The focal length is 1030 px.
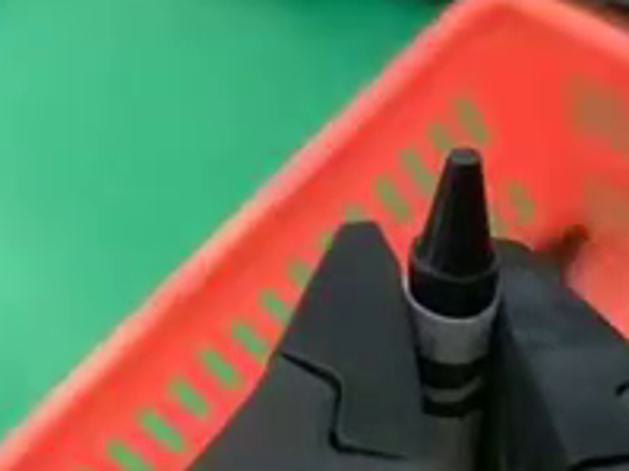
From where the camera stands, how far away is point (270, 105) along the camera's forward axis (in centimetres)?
27.0

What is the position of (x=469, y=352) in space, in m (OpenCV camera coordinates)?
(0.013, 0.010, 0.088)

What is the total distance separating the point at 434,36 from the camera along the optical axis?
0.183 metres

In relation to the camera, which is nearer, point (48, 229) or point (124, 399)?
point (124, 399)

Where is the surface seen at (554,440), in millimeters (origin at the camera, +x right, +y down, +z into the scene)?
(16, 13, 68)

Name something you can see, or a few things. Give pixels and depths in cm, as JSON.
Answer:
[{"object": "dark-tipped crayon", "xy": [447, 267], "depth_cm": 9.2}]

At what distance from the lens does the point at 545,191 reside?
0.207 m

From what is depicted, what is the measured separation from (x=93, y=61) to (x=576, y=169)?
0.167 metres

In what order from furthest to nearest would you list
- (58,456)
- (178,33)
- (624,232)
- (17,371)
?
(178,33)
(17,371)
(624,232)
(58,456)

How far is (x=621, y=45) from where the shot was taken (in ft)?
0.566

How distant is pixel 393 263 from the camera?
9.7 cm

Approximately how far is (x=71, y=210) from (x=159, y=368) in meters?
0.114

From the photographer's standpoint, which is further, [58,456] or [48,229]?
[48,229]

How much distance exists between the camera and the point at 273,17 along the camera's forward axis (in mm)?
289

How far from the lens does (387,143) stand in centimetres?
18.6

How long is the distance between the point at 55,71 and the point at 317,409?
0.270 m

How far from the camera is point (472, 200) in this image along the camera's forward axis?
9.2cm
